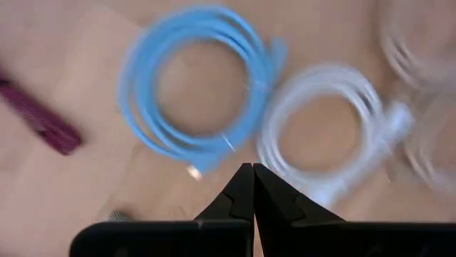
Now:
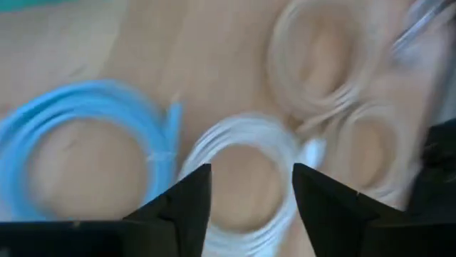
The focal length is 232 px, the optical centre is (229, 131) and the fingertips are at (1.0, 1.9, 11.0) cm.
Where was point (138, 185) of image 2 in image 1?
[234, 107]
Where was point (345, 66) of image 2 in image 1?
out of view
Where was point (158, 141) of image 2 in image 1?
[261, 71]
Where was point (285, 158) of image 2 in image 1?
[368, 114]
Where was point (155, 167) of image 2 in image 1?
[254, 94]
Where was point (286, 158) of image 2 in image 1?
[369, 114]
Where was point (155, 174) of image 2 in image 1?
[252, 101]
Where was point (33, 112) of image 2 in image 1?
[171, 25]
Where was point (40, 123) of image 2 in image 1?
[173, 35]
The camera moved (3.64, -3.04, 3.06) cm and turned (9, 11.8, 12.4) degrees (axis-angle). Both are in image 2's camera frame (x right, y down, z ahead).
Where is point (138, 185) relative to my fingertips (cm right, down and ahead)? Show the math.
In image 1: (234, 107)
Lens distortion: small
Corrected for the turn = (234, 107) rotated by (-9, -11.8, -12.4) degrees = (185, 148)
Disparity in x = 185 - 138 = 47 px
Pixels from centre = 185 - 229 = -44 px
Depth = (focal length * move right - pixels from centre * move ahead) / disparity = (232 * 3.64 - (-44) * 3.06) / 47 = (844.48 - (-134.64)) / 47 = 979.12 / 47 = 20.8 cm
Right of the camera = (x - centre x) * depth / focal length = (138 - 229) * 20.8 / 232 = -8.2 cm
Down from the camera = (y - centre y) * depth / focal length = (185 - 131) * 20.8 / 232 = 4.8 cm
From the fingertips = (right, down, depth) - fingertips = (-8.2, 4.8, 20.8) - (1.0, 1.9, 11.0) = (-9.2, 2.9, 9.8) cm
Between the fingers? no
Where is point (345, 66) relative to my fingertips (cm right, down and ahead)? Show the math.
In image 1: out of view, so can't triangulate
Depth by eye ~ 27.9 cm
Right of the camera = (x - centre x) * depth / focal length = (345 - 229) * 27.9 / 232 = 13.9 cm
Down from the camera = (y - centre y) * depth / focal length = (66 - 131) * 27.9 / 232 = -7.8 cm
From the fingertips = (right, down, depth) - fingertips = (13.9, -7.8, 27.9) - (1.0, 1.9, 11.0) = (12.9, -9.7, 16.9) cm
Between the fingers? no
